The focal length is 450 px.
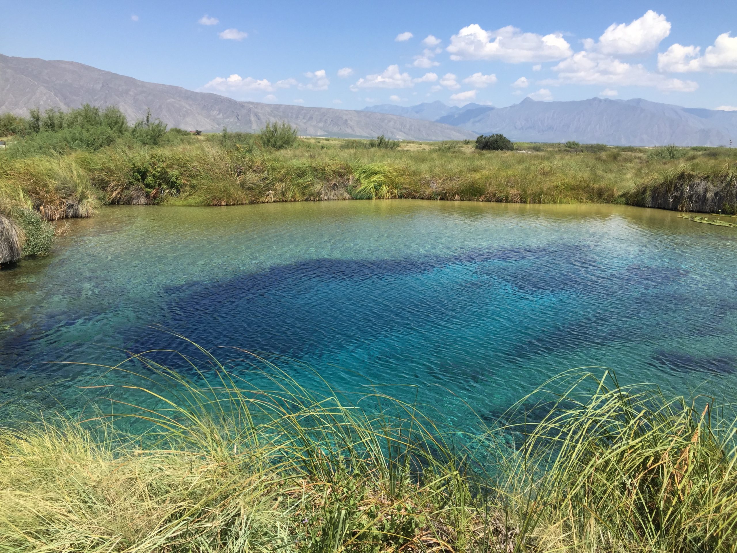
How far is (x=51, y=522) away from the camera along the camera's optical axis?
2111 mm

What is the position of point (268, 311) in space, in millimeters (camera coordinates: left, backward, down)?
(1563, -7027, 544)

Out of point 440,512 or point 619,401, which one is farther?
point 619,401

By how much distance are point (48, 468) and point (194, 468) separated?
87 centimetres

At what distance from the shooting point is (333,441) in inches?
142

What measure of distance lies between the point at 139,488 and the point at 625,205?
837 inches

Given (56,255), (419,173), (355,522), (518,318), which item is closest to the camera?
(355,522)

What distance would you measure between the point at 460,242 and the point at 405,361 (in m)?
7.16

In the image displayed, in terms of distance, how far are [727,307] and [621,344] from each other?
2785mm

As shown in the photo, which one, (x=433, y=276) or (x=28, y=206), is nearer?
(x=433, y=276)

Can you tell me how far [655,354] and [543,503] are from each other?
4105mm

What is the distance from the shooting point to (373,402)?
4555mm

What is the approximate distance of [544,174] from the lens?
2014cm

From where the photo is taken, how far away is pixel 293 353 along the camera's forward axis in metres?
5.63

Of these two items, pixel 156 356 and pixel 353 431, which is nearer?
pixel 353 431

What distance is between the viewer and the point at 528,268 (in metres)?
9.49

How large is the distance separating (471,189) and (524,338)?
585 inches

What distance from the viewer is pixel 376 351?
571 cm

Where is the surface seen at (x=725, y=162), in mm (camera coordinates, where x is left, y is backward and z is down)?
(-13362, -16766, -4267)

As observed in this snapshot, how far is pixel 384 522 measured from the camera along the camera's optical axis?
221cm

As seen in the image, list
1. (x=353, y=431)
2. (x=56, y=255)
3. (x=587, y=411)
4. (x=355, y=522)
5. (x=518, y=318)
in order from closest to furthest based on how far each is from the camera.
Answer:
(x=355, y=522)
(x=587, y=411)
(x=353, y=431)
(x=518, y=318)
(x=56, y=255)

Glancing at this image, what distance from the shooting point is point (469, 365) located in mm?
5352

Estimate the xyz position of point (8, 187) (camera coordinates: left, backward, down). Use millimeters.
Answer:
(9465, -11781, -2333)
